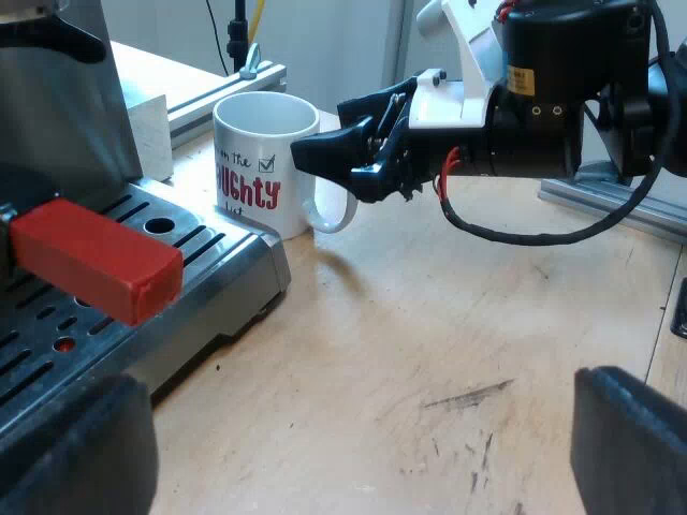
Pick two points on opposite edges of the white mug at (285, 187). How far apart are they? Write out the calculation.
Physical span ≈ 11.8 cm
Endpoints: (282, 94), (288, 239)
Span in the image = √((288 - 282)² + (239 - 94)²) = 145 px
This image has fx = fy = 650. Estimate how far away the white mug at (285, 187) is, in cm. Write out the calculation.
Distance = focal length · physical span / span in the image = 650 · 11.8 / 145 = 52.9 cm
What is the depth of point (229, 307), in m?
0.407
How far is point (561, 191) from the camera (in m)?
0.614
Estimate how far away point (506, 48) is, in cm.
37.0
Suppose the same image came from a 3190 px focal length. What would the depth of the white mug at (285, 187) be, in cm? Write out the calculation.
Distance = focal length · physical span / span in the image = 3190 · 11.8 / 145 = 259.6 cm
